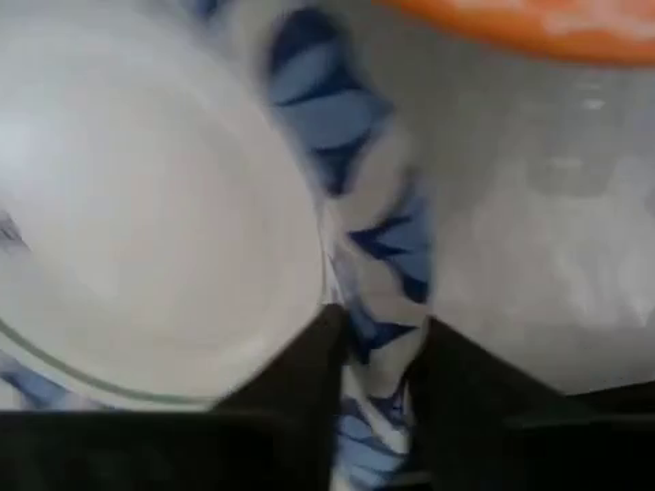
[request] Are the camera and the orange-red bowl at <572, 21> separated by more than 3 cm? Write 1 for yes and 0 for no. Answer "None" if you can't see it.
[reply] 1
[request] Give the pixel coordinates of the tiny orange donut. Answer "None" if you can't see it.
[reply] None
